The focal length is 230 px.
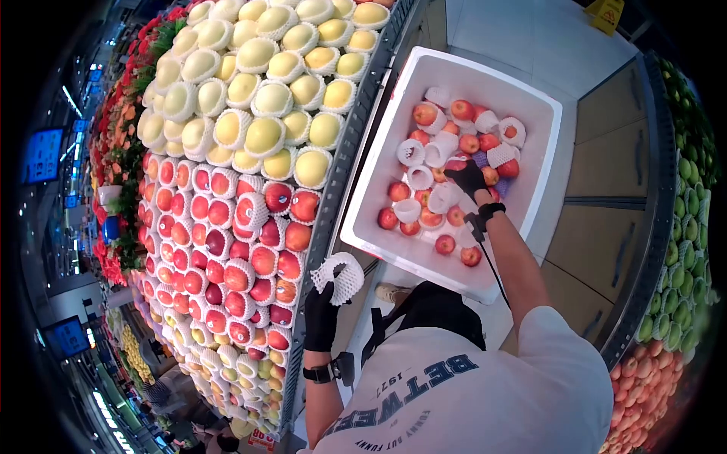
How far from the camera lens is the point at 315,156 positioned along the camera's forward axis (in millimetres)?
505

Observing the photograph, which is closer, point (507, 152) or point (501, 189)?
point (507, 152)

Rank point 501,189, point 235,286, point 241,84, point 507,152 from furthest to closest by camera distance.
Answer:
point 501,189 > point 507,152 > point 235,286 > point 241,84

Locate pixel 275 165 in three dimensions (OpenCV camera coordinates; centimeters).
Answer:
(-23.2, -17.0, 50.2)

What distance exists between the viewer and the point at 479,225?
49.6 centimetres

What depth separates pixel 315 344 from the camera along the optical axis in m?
0.396

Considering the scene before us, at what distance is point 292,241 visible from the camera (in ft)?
1.822

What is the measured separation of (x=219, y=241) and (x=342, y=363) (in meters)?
0.458

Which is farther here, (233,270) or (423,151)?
(423,151)

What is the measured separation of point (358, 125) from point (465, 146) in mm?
356

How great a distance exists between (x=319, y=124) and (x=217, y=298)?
58.8cm

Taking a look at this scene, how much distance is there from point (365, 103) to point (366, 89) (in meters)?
0.044

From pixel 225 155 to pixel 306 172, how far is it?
223mm

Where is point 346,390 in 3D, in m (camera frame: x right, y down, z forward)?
(-0.057, 0.319, 0.412)

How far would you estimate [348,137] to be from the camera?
54.6cm

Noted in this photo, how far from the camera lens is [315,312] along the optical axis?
0.416m

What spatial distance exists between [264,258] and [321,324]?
259 mm

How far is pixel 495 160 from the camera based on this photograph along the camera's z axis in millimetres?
637

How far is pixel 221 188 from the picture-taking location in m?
0.505

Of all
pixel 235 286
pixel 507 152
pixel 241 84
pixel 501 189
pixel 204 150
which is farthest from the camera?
pixel 501 189

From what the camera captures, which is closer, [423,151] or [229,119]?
[229,119]

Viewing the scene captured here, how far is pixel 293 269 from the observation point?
0.582 m

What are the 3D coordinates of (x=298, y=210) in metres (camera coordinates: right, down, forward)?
(-0.178, -0.065, 0.537)
